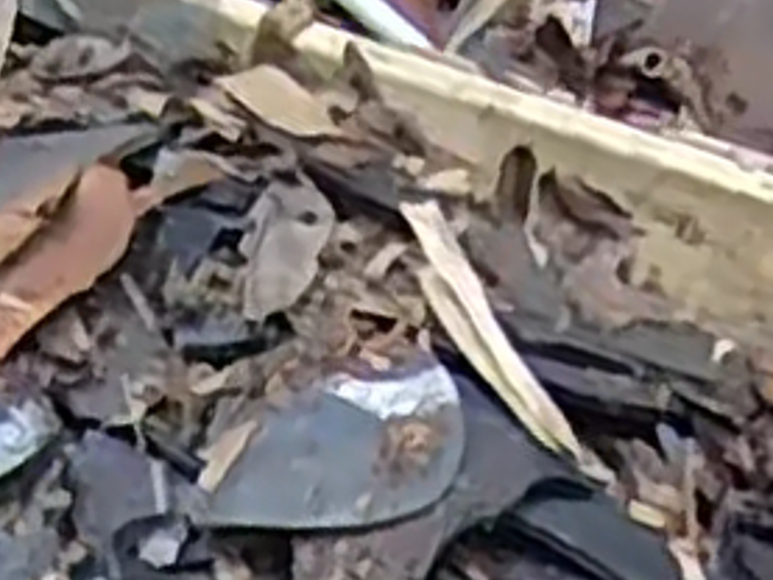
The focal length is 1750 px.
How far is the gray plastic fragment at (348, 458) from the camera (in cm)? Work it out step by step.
Endpoints: (202, 493), (462, 458)
Physical span ≈ 9.7 cm
Span in the image = √((462 − 202)² + (493 − 458)²) = 262 px
Distance = focal length × physical span ÷ span in the image = 1750 × 9.7 ÷ 262 = 64.8 cm
